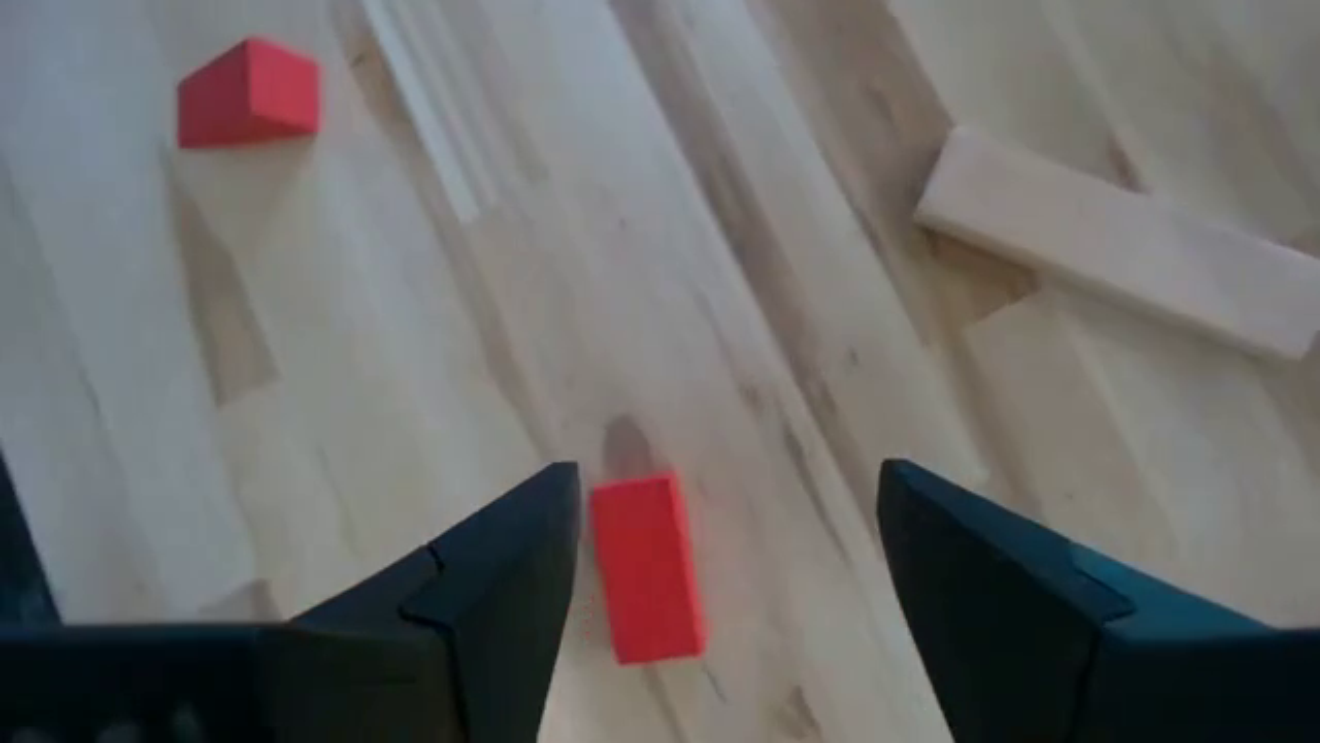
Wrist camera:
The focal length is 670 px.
Q: Suppose the photo fades out column by column, beginning on the right. Is the flat tan plank at (1125, 244) gone before the middle of the picture?
(a) no (b) yes
A: (b)
Q: A point further along the ray from the red block at (644, 562) past the flat tan plank at (1125, 244) lies on which side of the flat tan plank at (1125, 244), right or left?
(a) right (b) left
A: (a)
Q: Counting pixel rows from the top of the image, which of the red block at (644, 562) or the flat tan plank at (1125, 244) has the lower row index?
(a) the flat tan plank (b) the red block
A: (a)
